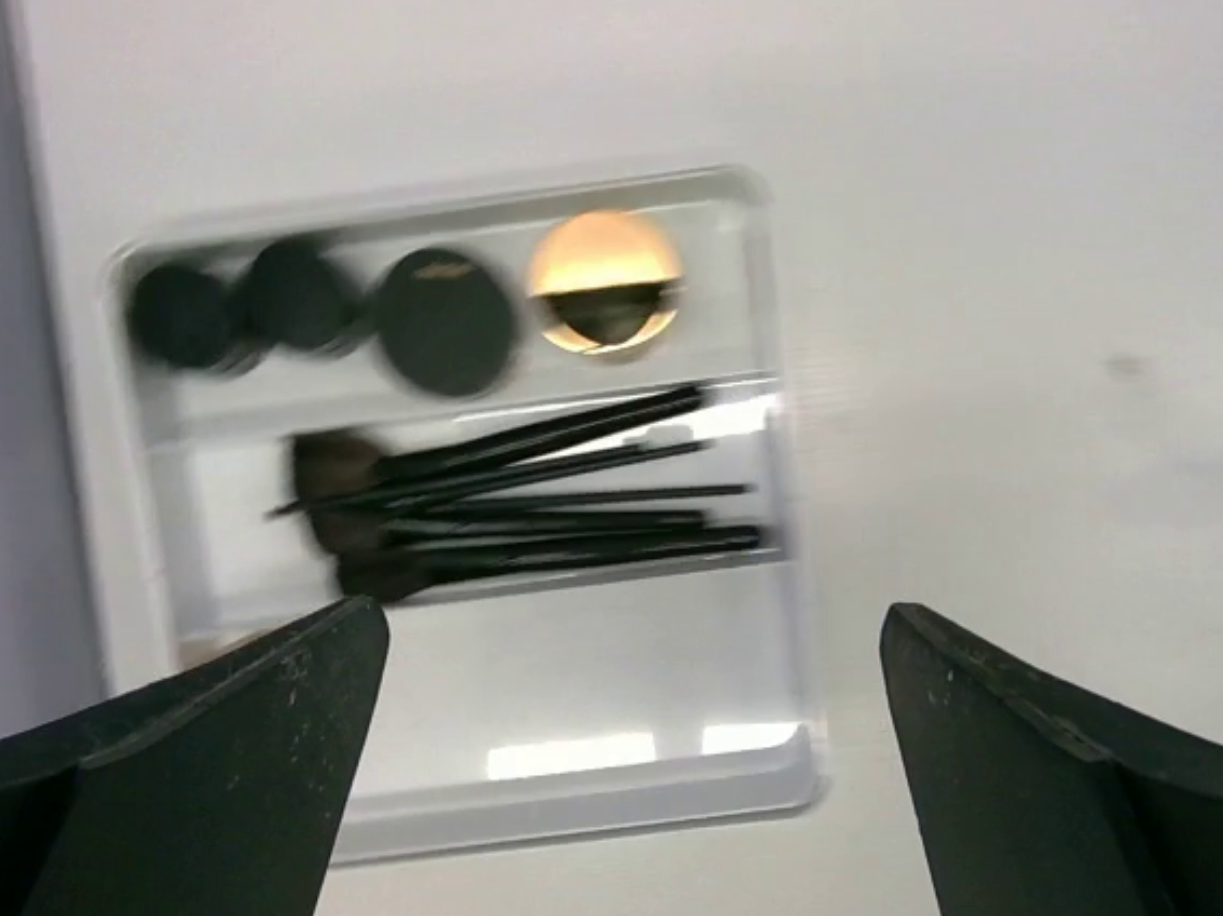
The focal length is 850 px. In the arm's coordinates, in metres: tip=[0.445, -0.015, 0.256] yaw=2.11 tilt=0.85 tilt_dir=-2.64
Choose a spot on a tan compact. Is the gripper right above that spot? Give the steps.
Tan compact: pixel (603, 279)
Going straight down, the gripper lands at: (635, 545)
Gap right in the picture ≈ -0.012 m
Gap up in the picture ≈ 0.105 m
Picture right, in the arm's axes = (cos(yaw), sin(yaw)) = (cos(2.11), sin(2.11)) = (-0.513, 0.858)
Picture up, in the arm's axes = (-sin(yaw), cos(yaw)) = (-0.858, -0.513)
Move = gap right × picture right + gap up × picture up = -0.012 × (-0.513, 0.858) + 0.105 × (-0.858, -0.513) = (-0.084, -0.064) m
New position = tip + move = (0.445, -0.015) + (-0.084, -0.064) = (0.361, -0.079) m
Distance to move = √((-0.084)² + (-0.064)²) = 0.106 m
Lined up (within 0.02 m)? 0.106 ≥ 0.02, so no
